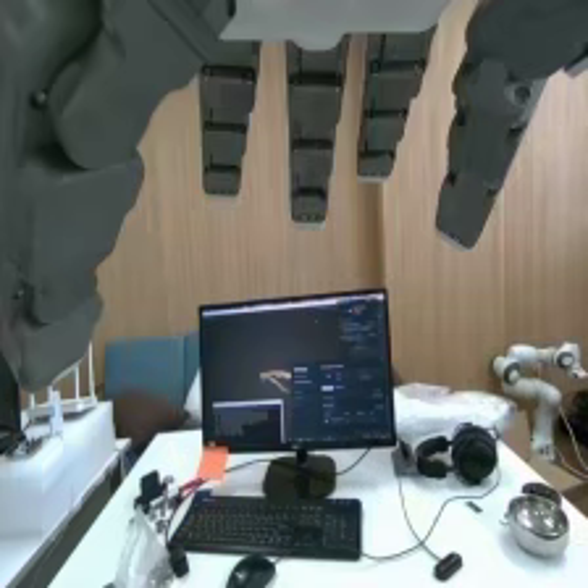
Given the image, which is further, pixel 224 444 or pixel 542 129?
pixel 542 129

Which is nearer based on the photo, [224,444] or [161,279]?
[224,444]

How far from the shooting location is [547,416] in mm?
2360

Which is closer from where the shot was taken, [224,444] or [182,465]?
[224,444]

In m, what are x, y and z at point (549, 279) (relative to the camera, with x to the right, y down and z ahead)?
(1.845, -0.072, 2.609)

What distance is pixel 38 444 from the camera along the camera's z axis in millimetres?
977

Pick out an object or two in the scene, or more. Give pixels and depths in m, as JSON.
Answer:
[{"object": "shiny metal pot", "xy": [539, 523], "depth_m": 0.740}, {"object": "black keyboard", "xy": [269, 526], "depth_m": 0.847}, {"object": "monitor", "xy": [297, 374], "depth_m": 1.004}]

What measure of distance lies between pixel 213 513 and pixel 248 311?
0.406m

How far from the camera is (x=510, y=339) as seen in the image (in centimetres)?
261.7

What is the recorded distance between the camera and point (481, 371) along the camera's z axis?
8.250 ft

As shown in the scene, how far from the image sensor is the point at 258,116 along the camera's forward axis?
263.0 cm

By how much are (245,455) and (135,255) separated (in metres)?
1.904

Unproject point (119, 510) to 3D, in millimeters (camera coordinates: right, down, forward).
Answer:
(-483, 445, 967)

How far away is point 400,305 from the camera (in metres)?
2.491

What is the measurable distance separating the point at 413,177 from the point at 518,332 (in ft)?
3.839

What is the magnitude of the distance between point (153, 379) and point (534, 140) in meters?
2.942

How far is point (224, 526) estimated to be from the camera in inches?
33.83

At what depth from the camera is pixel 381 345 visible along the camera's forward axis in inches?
38.76
